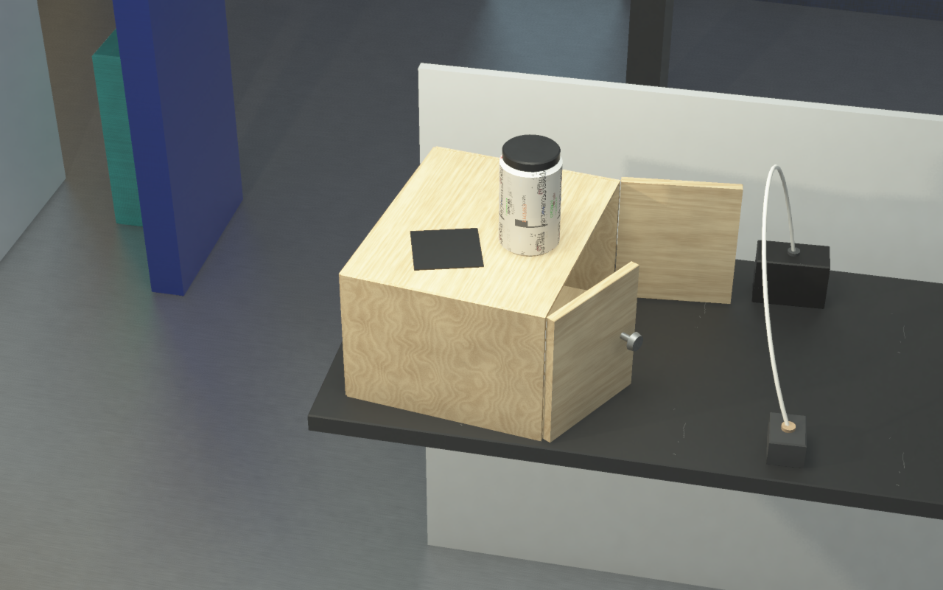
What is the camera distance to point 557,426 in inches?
91.05

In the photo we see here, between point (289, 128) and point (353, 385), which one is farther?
point (289, 128)

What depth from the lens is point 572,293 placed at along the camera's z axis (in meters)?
2.604

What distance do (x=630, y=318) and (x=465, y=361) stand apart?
245mm

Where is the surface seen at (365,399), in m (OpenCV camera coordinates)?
(-0.152, 0.149, 2.394)

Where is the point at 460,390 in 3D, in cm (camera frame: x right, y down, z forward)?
(-1.6, 13.3, 232.2)

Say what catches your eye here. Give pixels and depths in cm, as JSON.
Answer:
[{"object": "jar", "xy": [530, 195], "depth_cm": 225.3}]

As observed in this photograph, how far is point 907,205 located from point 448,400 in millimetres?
938

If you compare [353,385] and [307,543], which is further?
[307,543]

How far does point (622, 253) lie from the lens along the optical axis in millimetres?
2555

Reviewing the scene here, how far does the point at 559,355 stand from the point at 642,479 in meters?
1.083

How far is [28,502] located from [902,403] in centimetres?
200.1

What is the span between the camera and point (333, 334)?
4.089m

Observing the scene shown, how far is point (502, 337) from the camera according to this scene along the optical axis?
2.243 metres

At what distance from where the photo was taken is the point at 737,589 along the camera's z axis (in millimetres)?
3377

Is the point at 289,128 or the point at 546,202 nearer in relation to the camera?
the point at 546,202

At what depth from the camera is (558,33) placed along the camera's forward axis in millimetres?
5420

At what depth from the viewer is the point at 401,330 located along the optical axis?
90.46 inches
